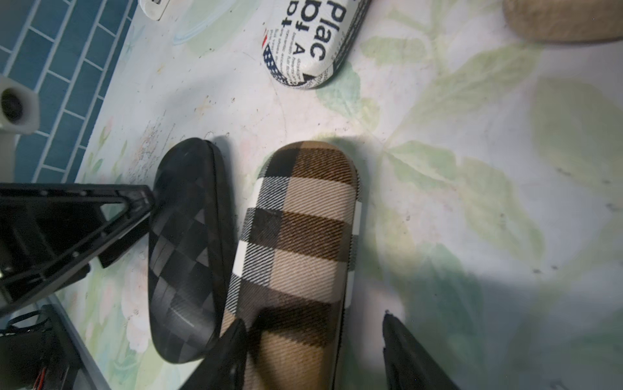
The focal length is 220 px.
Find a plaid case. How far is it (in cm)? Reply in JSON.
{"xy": [297, 243], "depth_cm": 10.3}
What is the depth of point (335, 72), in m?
0.160
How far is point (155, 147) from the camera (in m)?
0.294
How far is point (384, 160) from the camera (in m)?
0.126
